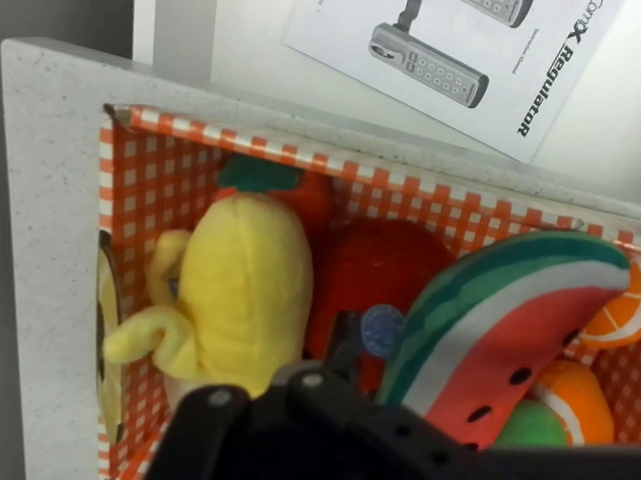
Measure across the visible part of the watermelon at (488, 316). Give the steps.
Actual size ≈ 4.6 cm
Edge pixels: (439, 274), (545, 366)
Apparent size = √((545 − 439)² + (366 − 274)²) = 140 px
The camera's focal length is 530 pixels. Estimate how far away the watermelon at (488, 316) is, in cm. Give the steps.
Depth = focal length × actual size / apparent size = 530 × 4.6 / 140 = 17.4 cm
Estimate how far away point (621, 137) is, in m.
0.421
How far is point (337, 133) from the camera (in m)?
0.272
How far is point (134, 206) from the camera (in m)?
0.202
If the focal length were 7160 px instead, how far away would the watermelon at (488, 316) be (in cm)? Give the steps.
Depth = focal length × actual size / apparent size = 7160 × 4.6 / 140 = 235.3 cm
